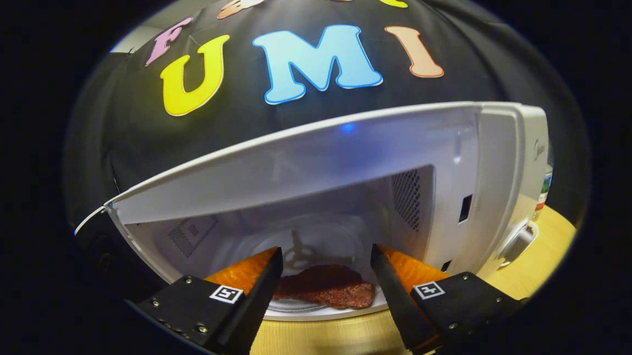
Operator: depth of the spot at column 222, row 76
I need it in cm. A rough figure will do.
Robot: About 39 cm
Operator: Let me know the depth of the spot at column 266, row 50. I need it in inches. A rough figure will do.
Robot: About 15 in
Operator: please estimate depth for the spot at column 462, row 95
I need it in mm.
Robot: About 396 mm
